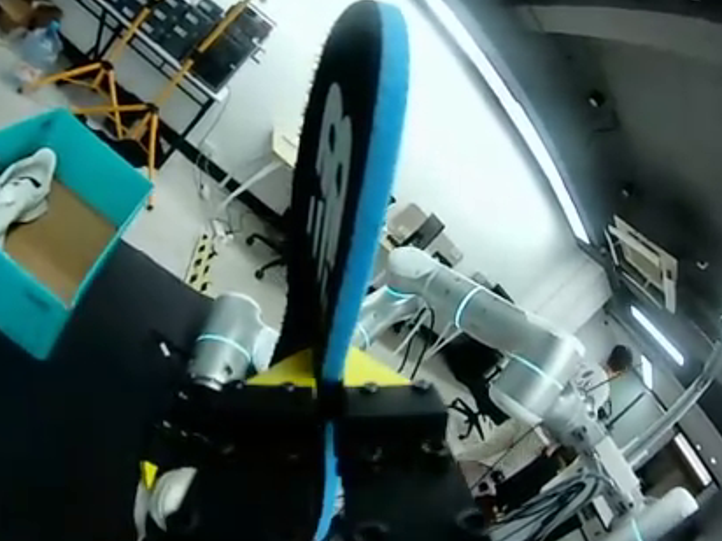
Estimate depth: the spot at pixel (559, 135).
11.6 ft, roughly.
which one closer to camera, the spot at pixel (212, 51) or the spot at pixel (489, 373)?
The spot at pixel (212, 51) is nearer the lens.
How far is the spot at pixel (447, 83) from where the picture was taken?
Roughly 10.7 ft from the viewpoint.
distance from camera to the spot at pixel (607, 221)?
Maybe 14.7 ft.
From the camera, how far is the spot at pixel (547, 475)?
Approximately 3.5 ft.
